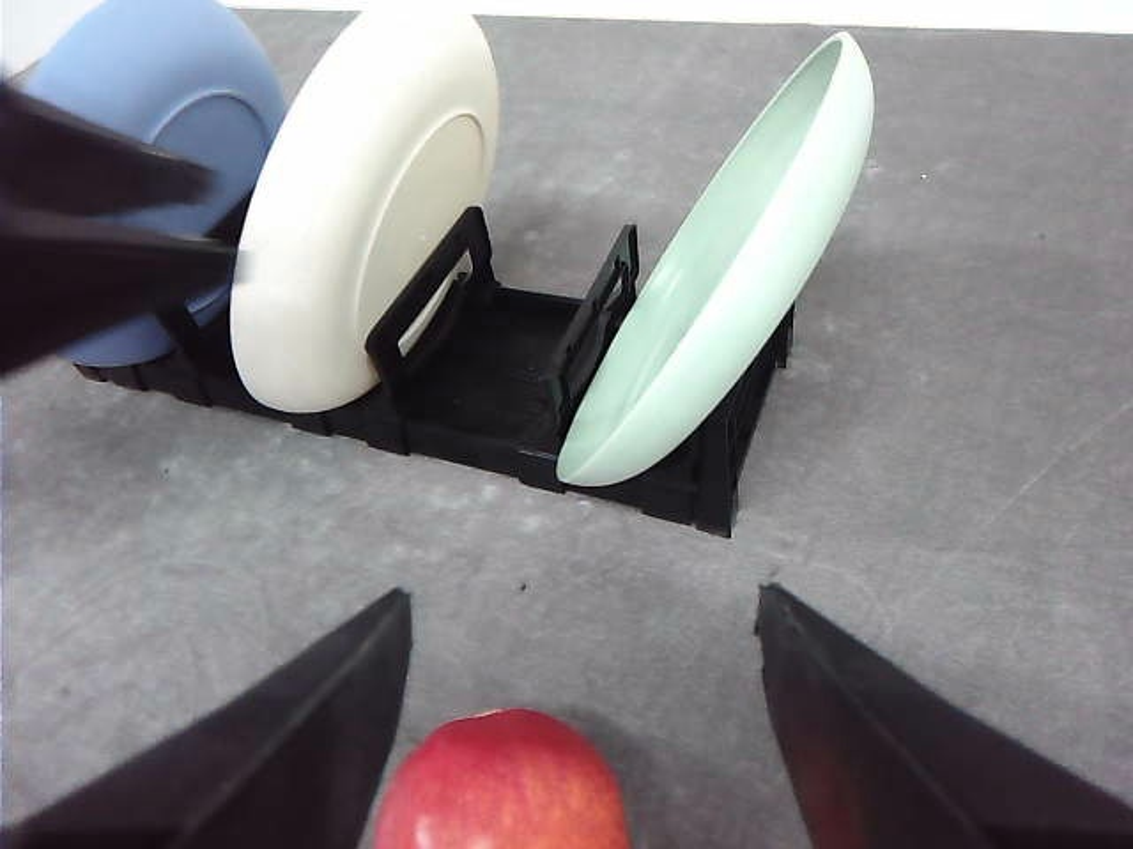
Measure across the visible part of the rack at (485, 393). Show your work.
True span ≈ 13.2 cm
Opposite edges: (409, 454), (471, 206)
Apparent span = √((471 - 409)² + (454 - 206)²) = 256 px
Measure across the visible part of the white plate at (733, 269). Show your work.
True span ≈ 16.8 cm
Opposite edges: (589, 485), (867, 69)
Apparent span = √((867 - 589)² + (485 - 69)²) = 500 px
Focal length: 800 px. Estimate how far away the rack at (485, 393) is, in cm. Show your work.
Distance from the camera = focal length × true span / apparent span = 800 × 13.2 / 256 = 41.2 cm
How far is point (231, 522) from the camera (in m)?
0.399
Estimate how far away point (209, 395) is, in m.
0.451
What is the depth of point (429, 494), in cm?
39.4
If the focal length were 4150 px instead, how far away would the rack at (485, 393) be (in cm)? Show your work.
Distance from the camera = focal length × true span / apparent span = 4150 × 13.2 / 256 = 214.0 cm
